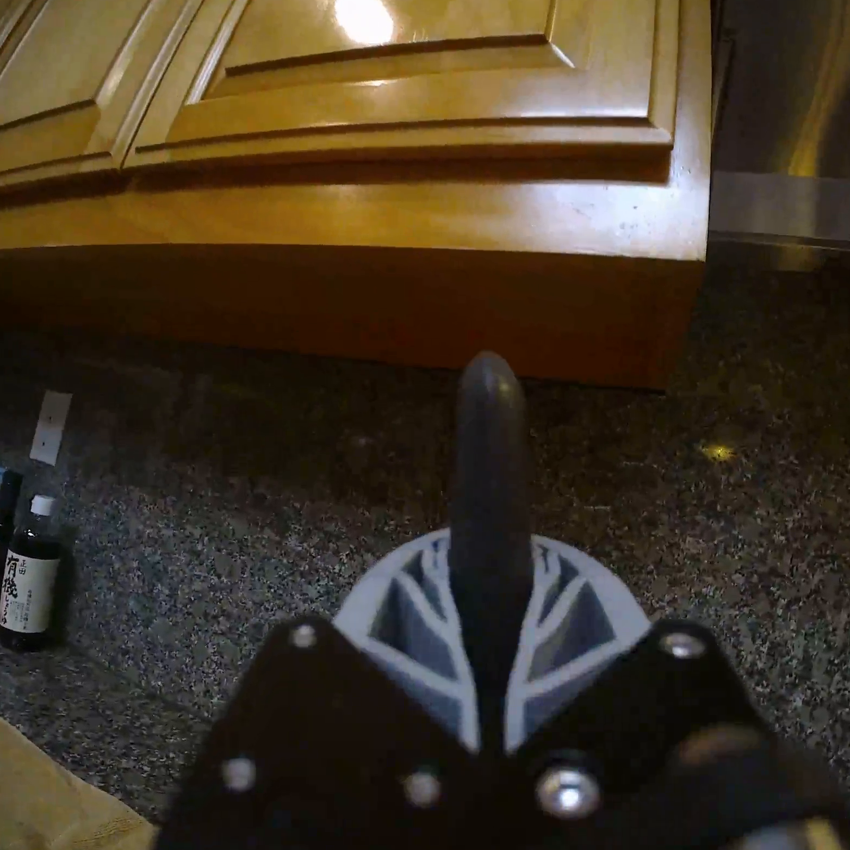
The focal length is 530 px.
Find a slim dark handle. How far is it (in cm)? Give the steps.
Location: (492, 551)
Edges: (450, 552), (531, 552)
Apparent size = 531 - 450 = 81 px
Physical size ~ 1.6 cm
Distance = focal length * physical size / apparent size = 530 * 1.6 / 81 = 10.5 cm
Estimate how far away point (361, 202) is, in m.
0.337
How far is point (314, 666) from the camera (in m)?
0.072
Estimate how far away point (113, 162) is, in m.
0.390
